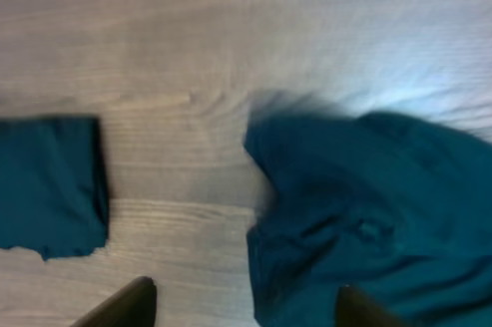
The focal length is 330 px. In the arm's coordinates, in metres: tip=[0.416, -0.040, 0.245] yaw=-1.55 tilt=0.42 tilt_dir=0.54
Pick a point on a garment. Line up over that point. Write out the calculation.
Garment: at (417, 213)
Where the gripper would land: (299, 190)
Offset right in the picture: about 0.112 m
Offset up in the picture: about -0.017 m
Picture right, in the arm's axes = (cos(yaw), sin(yaw)) = (cos(-1.55), sin(-1.55)) = (0.021, -1.000)
Picture up, in the arm's axes = (-sin(yaw), cos(yaw)) = (1.000, 0.021)
Move = offset right * picture right + offset up * picture up = 0.112 * (0.021, -1.000) + (-0.017) * (1.000, 0.021) = (-0.015, -0.112) m
Goal = tip + move = (0.416, -0.040) + (-0.015, -0.112) = (0.401, -0.152) m
Length of the move = sqrt((-0.015)^2 + (-0.112)^2) = 0.113 m
Lined up before moving (within 0.02 m)? 0.113 >= 0.02, so no
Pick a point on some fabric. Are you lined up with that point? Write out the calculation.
Fabric: at (18, 187)
Where the gripper would land: (299, 190)
Offset right in the picture: about -0.308 m
Offset up in the picture: about -0.003 m
Picture right, in the arm's axes = (cos(yaw), sin(yaw)) = (cos(-1.55), sin(-1.55)) = (0.021, -1.000)
Picture up, in the arm's axes = (-sin(yaw), cos(yaw)) = (1.000, 0.021)
Move = offset right * picture right + offset up * picture up = -0.308 * (0.021, -1.000) + (-0.003) * (1.000, 0.021) = (-0.009, 0.308) m
Goal = tip + move = (0.416, -0.040) + (-0.009, 0.308) = (0.407, 0.268) m
Length of the move = sqrt((-0.009)^2 + 0.308^2) = 0.308 m
Lined up (within 0.02 m)? 0.308 >= 0.02, so no
